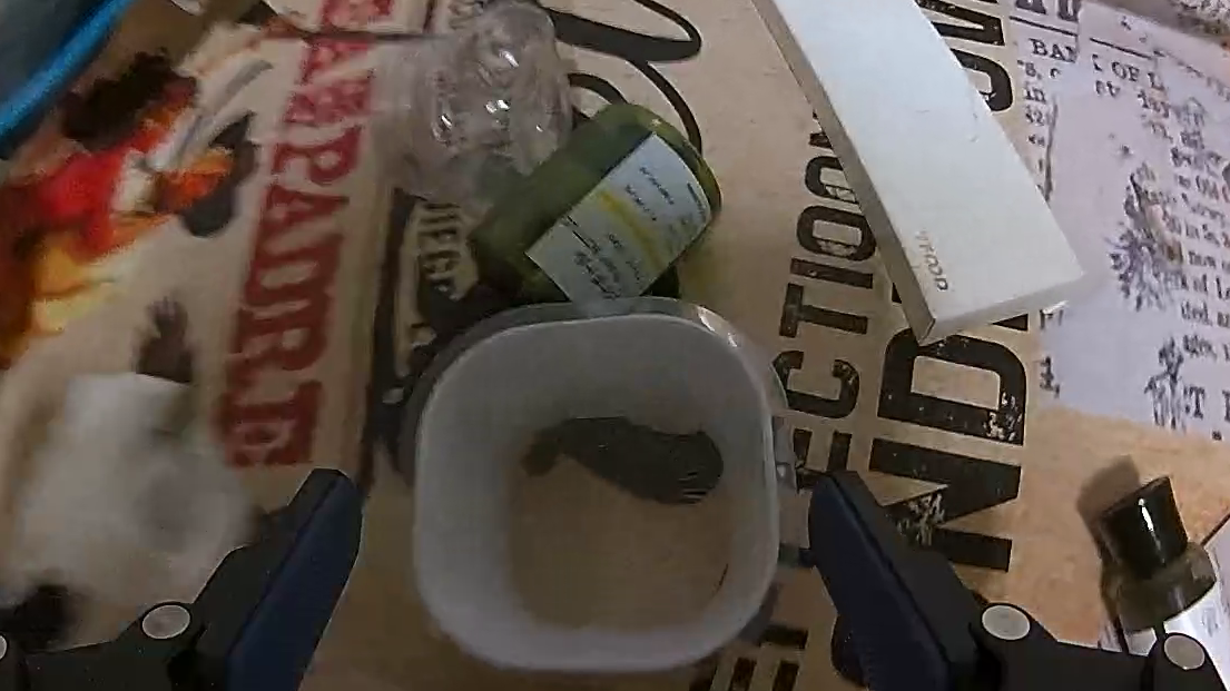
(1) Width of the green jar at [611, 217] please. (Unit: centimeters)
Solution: Somewhere near 3.7 centimeters.
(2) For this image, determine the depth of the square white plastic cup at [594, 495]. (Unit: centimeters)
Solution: Depth: 15.9 centimeters.
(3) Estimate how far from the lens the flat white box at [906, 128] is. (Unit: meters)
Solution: Estimated at 0.174 meters.
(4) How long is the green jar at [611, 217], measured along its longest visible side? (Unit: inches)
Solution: Somewhere around 2.1 inches.
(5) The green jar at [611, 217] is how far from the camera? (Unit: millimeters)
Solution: Approximately 147 millimeters.
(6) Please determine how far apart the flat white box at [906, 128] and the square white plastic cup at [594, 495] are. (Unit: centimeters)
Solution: 13.2 centimeters
